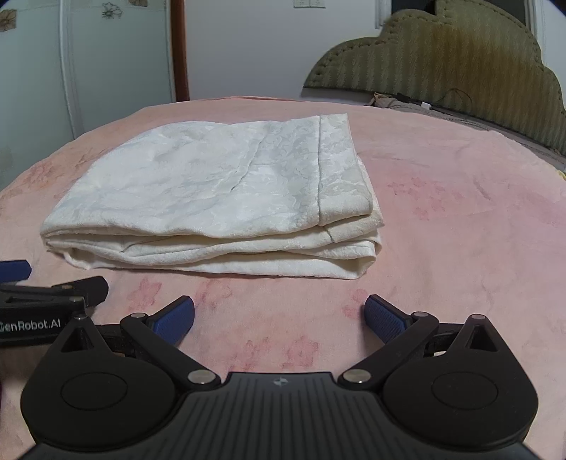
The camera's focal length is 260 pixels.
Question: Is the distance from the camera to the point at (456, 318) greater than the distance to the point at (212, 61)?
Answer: no

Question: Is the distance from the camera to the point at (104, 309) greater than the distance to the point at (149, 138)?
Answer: no

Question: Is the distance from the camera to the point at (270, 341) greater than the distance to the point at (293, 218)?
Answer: no

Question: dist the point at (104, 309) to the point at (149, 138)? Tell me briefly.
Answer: Around 8.8 in.

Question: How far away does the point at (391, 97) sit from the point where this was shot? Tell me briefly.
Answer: The depth is 44.8 in.

